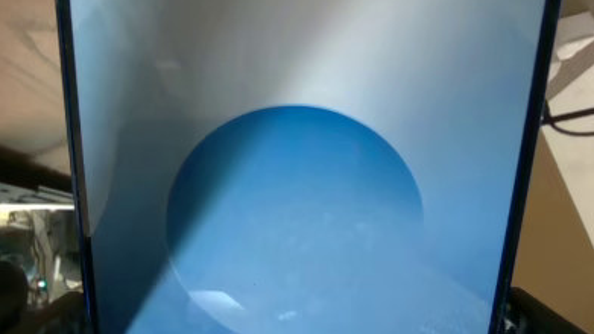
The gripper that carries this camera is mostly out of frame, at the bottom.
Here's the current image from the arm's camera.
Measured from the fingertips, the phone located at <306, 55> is 5 cm away.
